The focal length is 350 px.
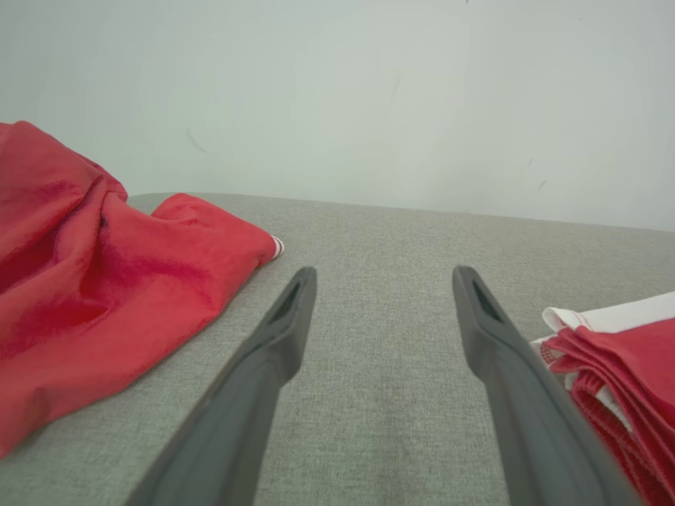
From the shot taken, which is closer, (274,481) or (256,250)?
(274,481)

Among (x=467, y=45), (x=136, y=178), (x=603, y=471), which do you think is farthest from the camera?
(x=136, y=178)

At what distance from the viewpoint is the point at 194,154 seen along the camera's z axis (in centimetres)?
56.7

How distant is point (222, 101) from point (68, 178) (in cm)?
31.9

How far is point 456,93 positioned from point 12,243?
49.7cm

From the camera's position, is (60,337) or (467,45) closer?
(60,337)

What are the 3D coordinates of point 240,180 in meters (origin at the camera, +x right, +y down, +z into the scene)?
(-0.159, -0.119, 0.580)

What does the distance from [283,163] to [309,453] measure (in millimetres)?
466

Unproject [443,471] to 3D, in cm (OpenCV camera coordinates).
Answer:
(4.7, 9.7, 15.0)

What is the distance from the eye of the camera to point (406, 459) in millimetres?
155

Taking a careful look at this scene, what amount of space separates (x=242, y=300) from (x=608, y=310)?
0.224m

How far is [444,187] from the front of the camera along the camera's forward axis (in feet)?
1.782

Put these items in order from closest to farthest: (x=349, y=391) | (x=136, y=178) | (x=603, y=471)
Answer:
(x=603, y=471), (x=349, y=391), (x=136, y=178)

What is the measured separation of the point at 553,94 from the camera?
17.89 inches

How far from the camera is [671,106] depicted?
438 millimetres

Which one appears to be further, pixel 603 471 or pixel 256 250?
pixel 256 250

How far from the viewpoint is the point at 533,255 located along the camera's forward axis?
0.968ft

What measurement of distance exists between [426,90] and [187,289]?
41.7 centimetres

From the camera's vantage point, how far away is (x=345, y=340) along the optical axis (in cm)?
21.1

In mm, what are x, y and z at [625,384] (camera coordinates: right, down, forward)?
(117, 54, 127)

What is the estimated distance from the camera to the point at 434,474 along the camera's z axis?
14.9cm

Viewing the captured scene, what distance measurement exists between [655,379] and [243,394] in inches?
6.84

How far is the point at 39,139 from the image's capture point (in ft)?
0.799
